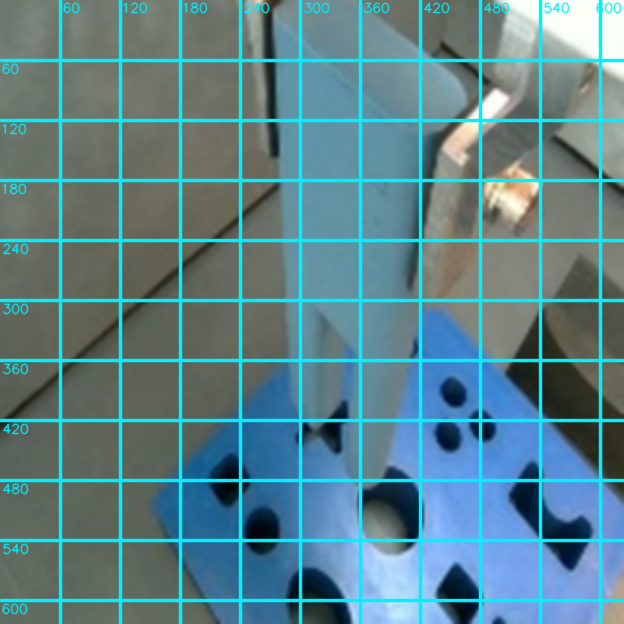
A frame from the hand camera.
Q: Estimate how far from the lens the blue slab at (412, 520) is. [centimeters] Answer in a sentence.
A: The blue slab at (412, 520) sits 35.7 cm from the camera.
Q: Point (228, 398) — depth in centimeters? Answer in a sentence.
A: Point (228, 398) has a depth from the camera of 41.3 cm.
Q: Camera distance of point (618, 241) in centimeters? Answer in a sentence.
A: Seen from the camera, point (618, 241) lies at a depth of 50.7 cm.
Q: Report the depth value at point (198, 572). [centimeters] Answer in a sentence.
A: As far as I can tell, point (198, 572) is 31.0 cm from the camera.
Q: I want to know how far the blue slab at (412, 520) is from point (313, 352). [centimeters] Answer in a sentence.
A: The distance separating the blue slab at (412, 520) and point (313, 352) is roughly 18.9 cm.
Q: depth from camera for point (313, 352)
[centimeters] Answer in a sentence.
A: Looking through the camera, point (313, 352) is about 20.9 cm away.
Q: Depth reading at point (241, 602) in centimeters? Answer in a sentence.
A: Measured from the camera, point (241, 602) is 30.4 cm away.
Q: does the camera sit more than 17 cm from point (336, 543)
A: Yes
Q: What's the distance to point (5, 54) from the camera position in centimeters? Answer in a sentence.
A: From where the picture was taken, point (5, 54) is about 36.0 cm away.
